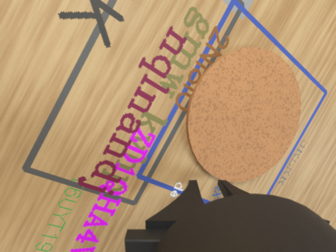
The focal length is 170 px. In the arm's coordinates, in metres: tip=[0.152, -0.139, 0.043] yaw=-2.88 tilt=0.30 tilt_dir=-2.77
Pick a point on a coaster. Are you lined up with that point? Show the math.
Coaster: pixel (243, 114)
Going straight down, the gripper lands at: (203, 178)
Gap right in the image ≈ 0.029 m
Gap up in the image ≈ 0.050 m
Image right, in the arm's axes = (cos(yaw), sin(yaw)) = (cos(-2.88), sin(-2.88)) = (-0.966, -0.259)
Image up, in the arm's axes = (-sin(yaw), cos(yaw)) = (0.259, -0.966)
Move = gap right * image right + gap up * image up = 0.029 * (-0.966, -0.259) + 0.050 * (0.259, -0.966) = (-0.015, -0.056) m
Goal = tip + move = (0.152, -0.139) + (-0.015, -0.056) = (0.137, -0.195) m
Length of the move = sqrt((-0.015)^2 + (-0.056)^2) = 0.058 m
Lined up (within 0.02 m)? 0.058 >= 0.02, so no
